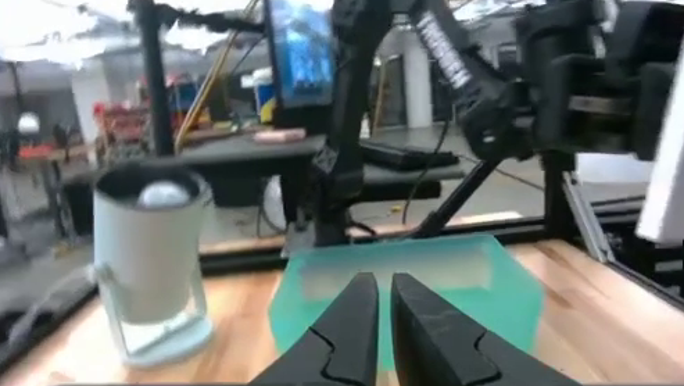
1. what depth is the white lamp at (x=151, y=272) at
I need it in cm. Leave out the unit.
53.6
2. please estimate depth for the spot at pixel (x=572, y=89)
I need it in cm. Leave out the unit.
36.2
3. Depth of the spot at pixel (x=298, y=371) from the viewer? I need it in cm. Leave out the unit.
6.0
